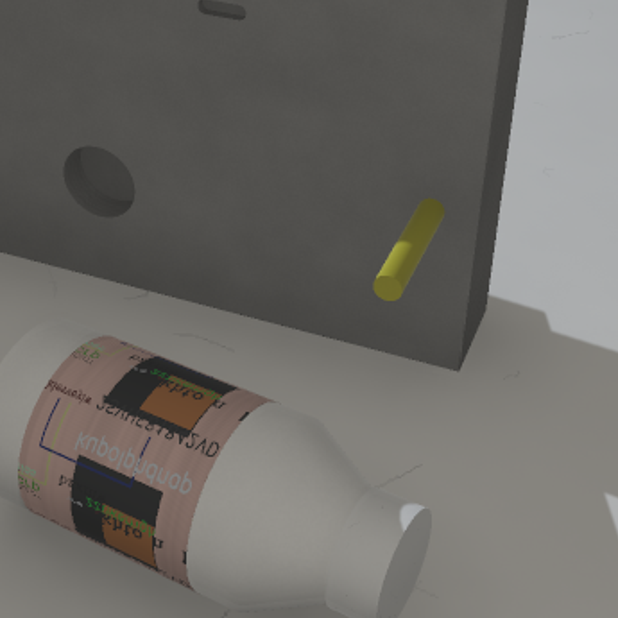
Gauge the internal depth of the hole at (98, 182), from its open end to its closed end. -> 1 cm
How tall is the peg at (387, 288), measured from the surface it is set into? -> 4 cm
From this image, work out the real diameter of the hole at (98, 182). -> 3 cm
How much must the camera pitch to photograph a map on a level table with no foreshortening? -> 54 degrees
